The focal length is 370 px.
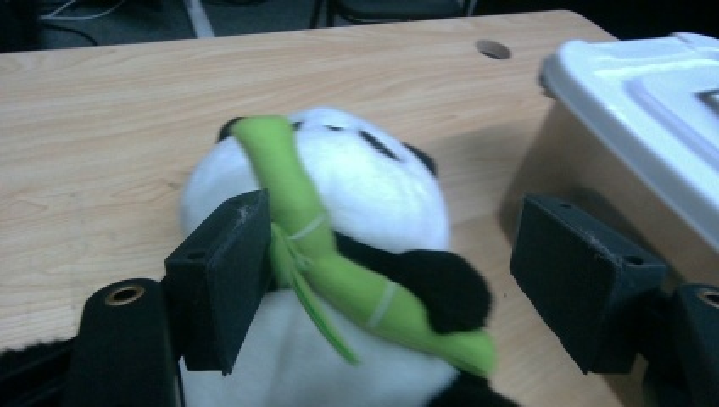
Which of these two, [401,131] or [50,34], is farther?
[50,34]

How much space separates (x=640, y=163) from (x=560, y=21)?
52.3 centimetres

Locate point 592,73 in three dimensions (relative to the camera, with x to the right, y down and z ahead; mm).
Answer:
(122, -68, 191)

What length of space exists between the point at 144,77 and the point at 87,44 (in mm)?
1408

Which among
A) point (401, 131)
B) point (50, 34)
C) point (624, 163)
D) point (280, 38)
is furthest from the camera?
point (50, 34)

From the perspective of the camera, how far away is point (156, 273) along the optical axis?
0.23 metres

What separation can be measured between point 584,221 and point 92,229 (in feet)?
0.90

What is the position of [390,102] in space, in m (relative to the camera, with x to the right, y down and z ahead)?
(0.032, -0.103, 0.374)

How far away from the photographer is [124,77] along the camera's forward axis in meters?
0.34

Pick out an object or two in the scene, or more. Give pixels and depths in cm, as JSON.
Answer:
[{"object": "plush panda", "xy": [339, 195], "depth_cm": 15.6}]

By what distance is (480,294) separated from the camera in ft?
0.43

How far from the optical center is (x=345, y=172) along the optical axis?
0.16 metres

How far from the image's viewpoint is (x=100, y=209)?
0.816 ft

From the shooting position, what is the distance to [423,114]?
1.214 ft

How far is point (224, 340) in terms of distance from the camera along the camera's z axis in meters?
0.07

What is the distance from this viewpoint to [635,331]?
0.07m

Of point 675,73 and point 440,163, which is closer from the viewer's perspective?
point 675,73

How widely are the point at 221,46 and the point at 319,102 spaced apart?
0.442 feet
